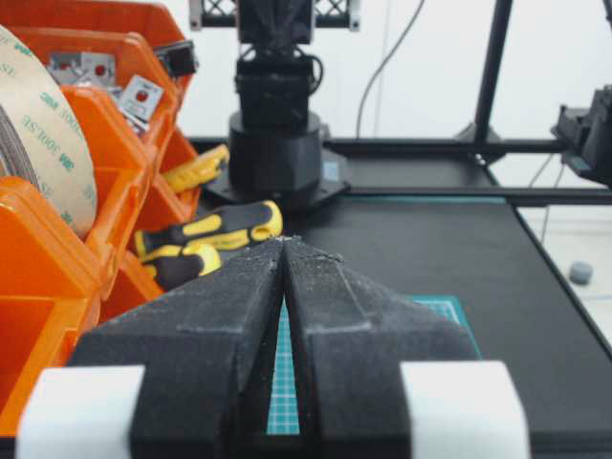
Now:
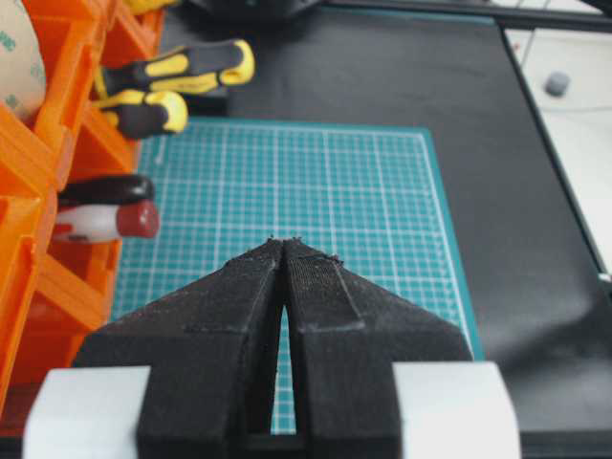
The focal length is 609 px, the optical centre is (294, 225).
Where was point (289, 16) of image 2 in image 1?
[312, 206]
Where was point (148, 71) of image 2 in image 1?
[185, 230]
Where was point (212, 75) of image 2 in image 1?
[244, 231]
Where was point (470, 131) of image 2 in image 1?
[498, 296]
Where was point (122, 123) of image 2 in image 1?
[160, 276]
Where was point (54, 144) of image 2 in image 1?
[101, 256]
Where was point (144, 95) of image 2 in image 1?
[181, 248]
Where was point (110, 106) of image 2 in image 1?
[149, 260]
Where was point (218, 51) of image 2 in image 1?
[249, 210]
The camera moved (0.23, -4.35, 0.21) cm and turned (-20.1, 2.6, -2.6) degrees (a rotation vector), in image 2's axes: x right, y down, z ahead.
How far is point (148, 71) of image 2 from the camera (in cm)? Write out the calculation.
Same point in image 1: (185, 230)
Lens distortion: small
Without the rotation = (185, 230) rotated by (20.1, -2.6, 2.6) degrees = (153, 1)
Shift in y = 1 - 71 = -70 px
Pixels from centre = 1 - 225 = -224 px
Depth = (focal length × move down - pixels from centre × move ahead) / shift = (609 × (-4.35) - (-224) × 0.21) / (-70) = (-2649.15 - (-47.04)) / (-70) = -2602.11 / (-70) = 37.2 cm
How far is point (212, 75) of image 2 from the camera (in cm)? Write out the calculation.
Same point in image 1: (244, 231)
Lens distortion: small
Without the rotation = (244, 231) rotated by (20.1, -2.6, 2.6) degrees = (217, 5)
Shift in y = 5 - 75 = -70 px
Pixels from centre = 5 - 225 = -220 px
Depth = (focal length × move down - pixels from centre × move ahead) / shift = (609 × (-4.35) - (-220) × 0.21) / (-70) = (-2649.15 - (-46.2)) / (-70) = -2602.95 / (-70) = 37.2 cm
